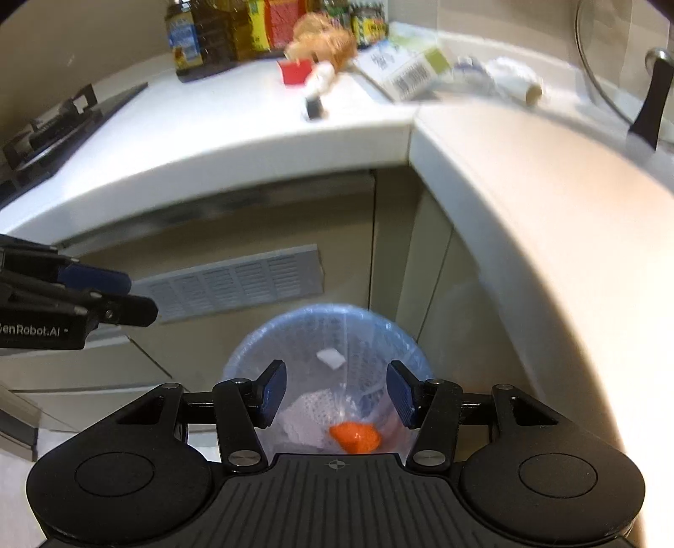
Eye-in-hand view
<question>Let me know the depth of the red cup near [294, 71].
[A] 27.8 centimetres [B] 17.1 centimetres [C] 45.4 centimetres [D] 10.5 centimetres</question>
<answer>A</answer>
<question>Could you estimate how far the small white scrap near [331, 358] is from the camera?
[A] 27.7 centimetres [B] 45.4 centimetres</question>
<answer>B</answer>
<question>Which lies at a shorter distance from the camera: the blue plastic liner near [329, 311] or the vent grille near [236, 282]?
[A] the vent grille [B] the blue plastic liner</question>
<answer>A</answer>
<question>what is distance of the orange scrap near [355, 436] to the camera
[A] 44.5 centimetres [B] 88.3 centimetres</question>
<answer>A</answer>
<question>Tell me if the point at [483, 482] is farther away than the point at [476, 266].
[A] No [B] Yes</question>
<answer>A</answer>
<question>Based on this photo, what's the distance between the vent grille near [236, 282] and the orange scrap near [355, 436]?
[A] 29.2 centimetres [B] 17.9 centimetres [C] 11.0 centimetres [D] 47.6 centimetres</question>
<answer>A</answer>
<question>Looking at this photo, what's the depth of the small dark-ended wrapper near [314, 107]?
[A] 45.7 centimetres [B] 21.0 centimetres</question>
<answer>B</answer>
<question>I'm trying to figure out if the point at [543, 341] or the point at [333, 358] is closer to the camera. Which?
[A] the point at [333, 358] [B] the point at [543, 341]</question>
<answer>B</answer>
